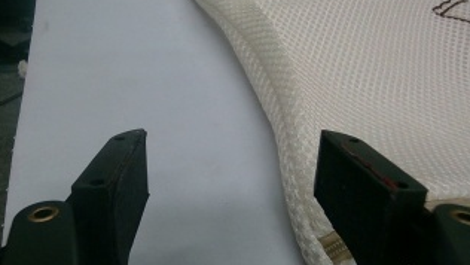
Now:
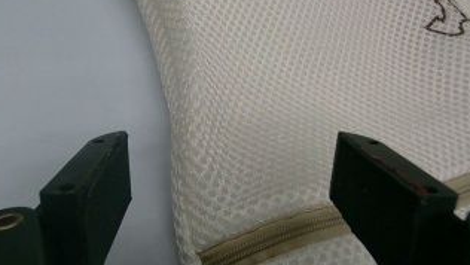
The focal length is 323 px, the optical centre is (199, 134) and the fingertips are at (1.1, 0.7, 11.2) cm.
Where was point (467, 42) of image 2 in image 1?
out of view
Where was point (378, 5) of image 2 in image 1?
[441, 43]
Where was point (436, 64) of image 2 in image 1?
out of view
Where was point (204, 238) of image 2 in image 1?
[323, 224]
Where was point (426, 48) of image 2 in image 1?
out of view
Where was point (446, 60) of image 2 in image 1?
out of view
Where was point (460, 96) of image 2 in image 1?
out of view
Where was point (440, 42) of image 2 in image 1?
out of view
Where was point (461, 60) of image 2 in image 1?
out of view
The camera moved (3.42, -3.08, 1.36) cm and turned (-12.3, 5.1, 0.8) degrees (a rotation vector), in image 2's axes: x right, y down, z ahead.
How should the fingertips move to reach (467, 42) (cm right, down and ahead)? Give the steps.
In image 1: out of view, so can't triangulate
Estimated depth ≈ 18.7 cm
Right of the camera ≈ 15.7 cm
Down from the camera ≈ -5.4 cm
From the fingertips = (right, down, depth) − fingertips = (15.7, -5.4, 18.7) − (1.1, 0.7, 11.2) = (14.6, -6.1, 7.5) cm
Between the fingers? no
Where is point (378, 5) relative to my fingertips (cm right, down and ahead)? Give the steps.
In image 1: (441, 43)
Lens distortion: small
Corrected for the turn = (441, 43) rotated by (12.3, -5.1, -0.8) degrees = (415, -33)
Parallax in y = -33 − 5 = -38 px
Pixels from centre = -33 − 134 = -167 px
Depth = (focal length × move down − pixels from centre × move ahead) / parallax = (323 × (-3.08) − (-167) × 1.36) / (-38) = (-994.84 − (-227.12)) / (-38) = -767.72 / (-38) = 20.2 cm
Right of the camera ≈ 11.3 cm
Down from the camera ≈ -8.2 cm
From the fingertips = (right, down, depth) − fingertips = (11.3, -8.2, 20.2) − (1.1, 0.7, 11.2) = (10.2, -8.9, 9.0) cm
Between the fingers? no
